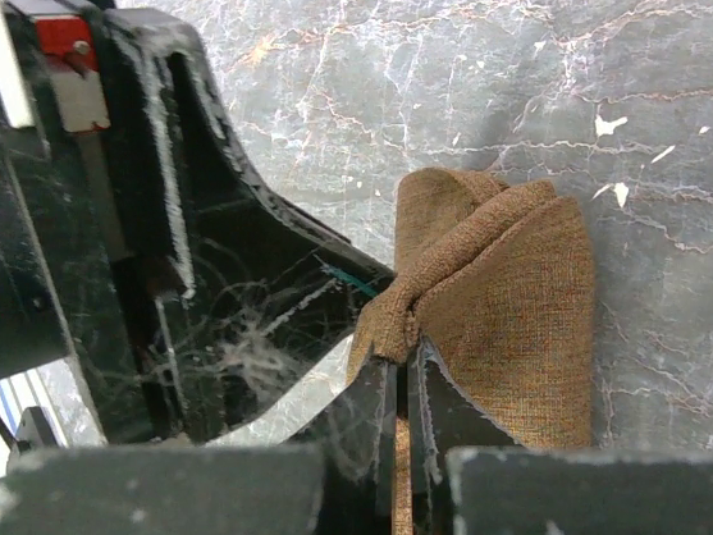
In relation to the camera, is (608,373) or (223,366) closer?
(223,366)

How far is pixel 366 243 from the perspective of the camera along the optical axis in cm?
25.7

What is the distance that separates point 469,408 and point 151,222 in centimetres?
7.5

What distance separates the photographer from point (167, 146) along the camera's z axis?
0.344 feet

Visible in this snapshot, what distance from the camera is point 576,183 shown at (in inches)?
7.42

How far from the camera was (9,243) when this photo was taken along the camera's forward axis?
0.110 m

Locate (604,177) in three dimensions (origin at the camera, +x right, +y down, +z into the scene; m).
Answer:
(0.085, -0.031, 0.181)

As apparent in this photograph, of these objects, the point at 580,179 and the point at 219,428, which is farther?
the point at 580,179

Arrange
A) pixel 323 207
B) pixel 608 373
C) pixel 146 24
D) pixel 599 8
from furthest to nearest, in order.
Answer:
1. pixel 323 207
2. pixel 599 8
3. pixel 608 373
4. pixel 146 24

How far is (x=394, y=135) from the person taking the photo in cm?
25.5

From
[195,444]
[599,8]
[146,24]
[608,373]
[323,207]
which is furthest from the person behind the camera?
[323,207]

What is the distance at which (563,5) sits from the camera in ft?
0.665

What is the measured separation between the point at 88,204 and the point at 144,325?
0.111 ft

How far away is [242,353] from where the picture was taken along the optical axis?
14.6cm

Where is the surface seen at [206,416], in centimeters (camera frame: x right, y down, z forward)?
(-3.6, 3.6, 13.8)

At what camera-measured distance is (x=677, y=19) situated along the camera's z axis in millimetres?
172

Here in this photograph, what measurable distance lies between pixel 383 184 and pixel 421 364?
0.490ft

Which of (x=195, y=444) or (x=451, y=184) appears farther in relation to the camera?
(x=451, y=184)

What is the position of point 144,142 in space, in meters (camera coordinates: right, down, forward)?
(-0.040, -0.023, 0.109)

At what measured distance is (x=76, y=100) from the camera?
9.8 cm

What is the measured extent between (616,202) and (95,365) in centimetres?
15.7

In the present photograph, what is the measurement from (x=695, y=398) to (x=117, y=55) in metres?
0.168

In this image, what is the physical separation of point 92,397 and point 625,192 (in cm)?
16.3
